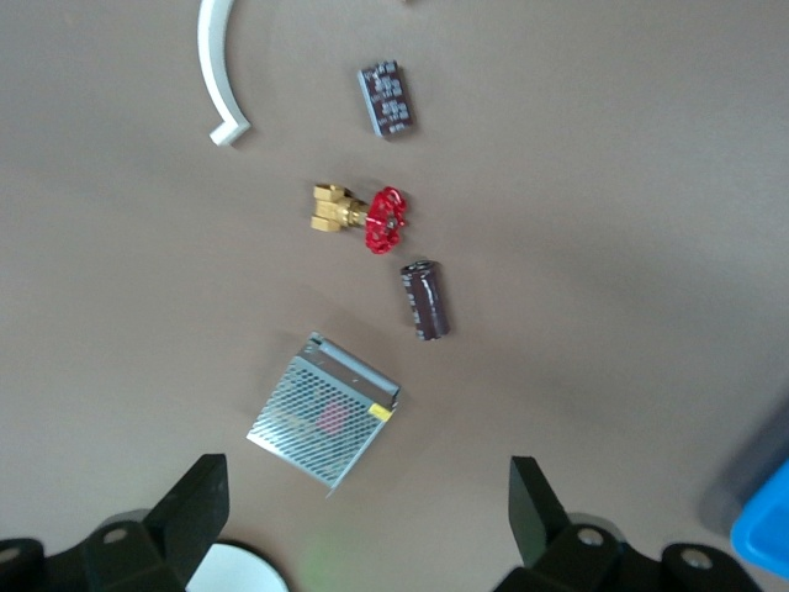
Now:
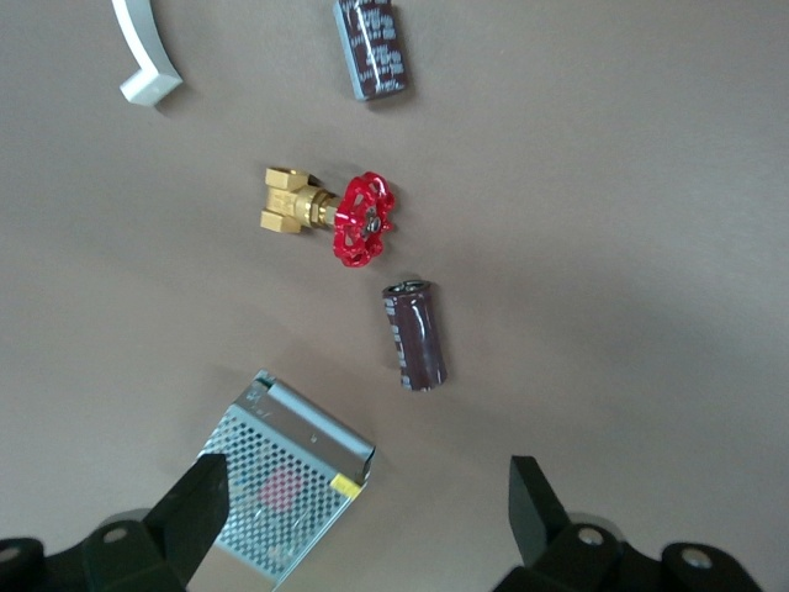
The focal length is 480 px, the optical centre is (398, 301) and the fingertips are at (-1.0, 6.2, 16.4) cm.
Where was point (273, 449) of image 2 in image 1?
[326, 387]
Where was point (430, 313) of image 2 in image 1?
[436, 284]
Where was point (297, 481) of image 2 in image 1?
[345, 410]
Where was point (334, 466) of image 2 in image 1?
[371, 398]
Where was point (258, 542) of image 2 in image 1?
[317, 456]
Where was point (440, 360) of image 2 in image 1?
[444, 317]
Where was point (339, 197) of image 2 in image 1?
[367, 205]
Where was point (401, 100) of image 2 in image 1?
[408, 133]
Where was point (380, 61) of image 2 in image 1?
[392, 111]
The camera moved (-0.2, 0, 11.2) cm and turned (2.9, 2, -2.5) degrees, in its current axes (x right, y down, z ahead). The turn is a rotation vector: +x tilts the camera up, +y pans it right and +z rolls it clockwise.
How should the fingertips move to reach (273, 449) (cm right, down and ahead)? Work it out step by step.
In image 1: (326, 387)
Lens distortion: small
With the camera's turn undone = (326, 387) rotated by (-2.9, -2, 2.5) degrees = (304, 409)
Disparity in y = 409 − 449 = -40 px
Pixels from centre = 409 − 301 = 108 px
Depth = (focal length × move down − pixels from centre × move ahead) / disparity = (480 × 0 − 108 × 11.2) / (-40) = (0 − 1209.6) / (-40) = -1209.6 / (-40) = 30.2 cm
Right of the camera = (x − centre x) × depth / focal length = (273 − 398) × 30.2 / 480 = -7.9 cm
Down from the camera = (y − centre y) × depth / focal length = (449 − 301) × 30.2 / 480 = 9.3 cm
From the fingertips = (right, down, depth) − fingertips = (-7.9, 9.3, 30.2) − (-1.0, 6.2, 16.4) = (-6.9, 3.1, 13.8) cm
Is that point where the fingertips would close? no
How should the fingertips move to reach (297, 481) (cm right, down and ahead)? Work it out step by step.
In image 1: (345, 410)
Lens distortion: small
With the camera's turn undone = (345, 410) rotated by (-2.9, -2, 2.5) degrees = (322, 434)
Disparity in y = 434 − 481 = -47 px
Pixels from centre = 434 − 301 = 133 px
Depth = (focal length × move down − pixels from centre × move ahead) / disparity = (480 × 0 − 133 × 11.2) / (-47) = (0 − 1489.6) / (-47) = -1489.6 / (-47) = 31.7 cm
Right of the camera = (x − centre x) × depth / focal length = (297 − 398) × 31.7 / 480 = -6.7 cm
Down from the camera = (y − centre y) × depth / focal length = (481 − 301) × 31.7 / 480 = 11.9 cm
From the fingertips = (right, down, depth) − fingertips = (-6.7, 11.9, 31.7) − (-1.0, 6.2, 16.4) = (-5.7, 5.7, 15.3) cm
Is that point where the fingertips would close? no
